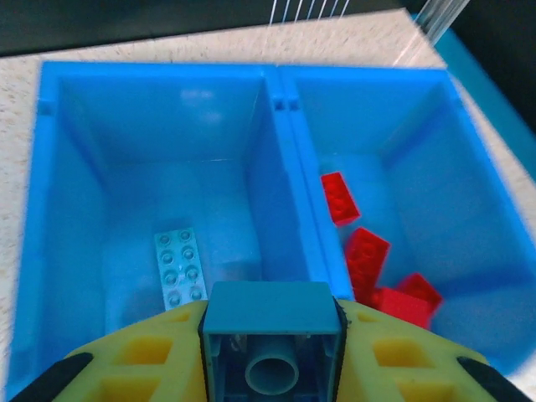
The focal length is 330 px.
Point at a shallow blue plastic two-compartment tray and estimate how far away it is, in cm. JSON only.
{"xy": [219, 151], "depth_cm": 30.0}
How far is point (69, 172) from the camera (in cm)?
20.2
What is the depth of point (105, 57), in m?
0.345
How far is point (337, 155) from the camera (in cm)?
34.8
